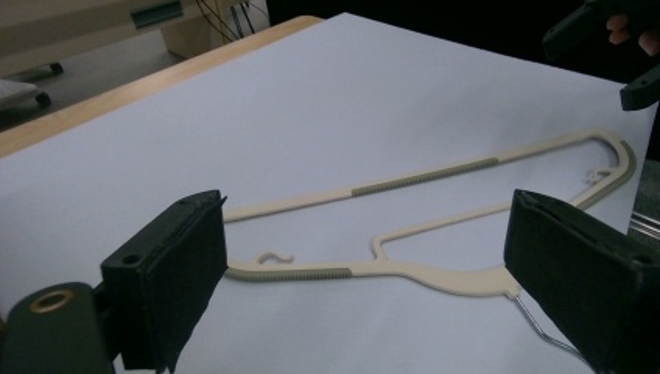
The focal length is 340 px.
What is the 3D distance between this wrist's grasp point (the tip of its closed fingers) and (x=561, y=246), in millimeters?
57

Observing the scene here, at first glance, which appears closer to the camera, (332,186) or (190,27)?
(332,186)

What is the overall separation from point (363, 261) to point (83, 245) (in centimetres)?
21.7

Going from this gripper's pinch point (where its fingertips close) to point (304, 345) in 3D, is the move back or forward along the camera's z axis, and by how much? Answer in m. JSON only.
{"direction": "forward", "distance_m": 0.094}

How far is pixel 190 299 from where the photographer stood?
77mm

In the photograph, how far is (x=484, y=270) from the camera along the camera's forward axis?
0.795ft

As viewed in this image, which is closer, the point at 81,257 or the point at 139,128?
the point at 81,257

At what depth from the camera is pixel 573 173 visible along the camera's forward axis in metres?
0.315

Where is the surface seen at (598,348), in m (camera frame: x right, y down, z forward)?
(0.053, 0.032, 0.066)

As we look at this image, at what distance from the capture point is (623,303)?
6.0 cm

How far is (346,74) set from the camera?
0.461m

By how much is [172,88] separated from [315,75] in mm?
188

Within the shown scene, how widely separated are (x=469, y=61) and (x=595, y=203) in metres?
0.280

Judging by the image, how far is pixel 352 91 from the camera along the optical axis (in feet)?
1.402

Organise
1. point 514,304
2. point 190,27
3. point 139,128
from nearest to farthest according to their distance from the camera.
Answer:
1. point 514,304
2. point 139,128
3. point 190,27

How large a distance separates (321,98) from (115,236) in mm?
263

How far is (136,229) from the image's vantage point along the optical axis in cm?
27.2

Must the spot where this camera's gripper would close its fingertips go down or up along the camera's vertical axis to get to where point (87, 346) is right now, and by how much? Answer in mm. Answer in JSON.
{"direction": "down", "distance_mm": 17}

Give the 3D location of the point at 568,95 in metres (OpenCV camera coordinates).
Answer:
(0.294, -0.113, 0.413)

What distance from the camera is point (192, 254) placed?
0.254ft

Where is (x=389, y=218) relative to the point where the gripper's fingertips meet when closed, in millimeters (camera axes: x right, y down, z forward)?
(39, 19, 166)

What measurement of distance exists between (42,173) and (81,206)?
7.3 centimetres

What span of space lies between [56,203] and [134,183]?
0.209 feet

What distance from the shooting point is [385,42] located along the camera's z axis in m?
0.537

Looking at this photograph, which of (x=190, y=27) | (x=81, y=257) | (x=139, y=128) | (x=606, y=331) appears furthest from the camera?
(x=190, y=27)

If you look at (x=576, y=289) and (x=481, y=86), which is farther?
(x=481, y=86)

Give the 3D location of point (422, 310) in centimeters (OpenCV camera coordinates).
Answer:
(6.1, 8.2, 22.2)
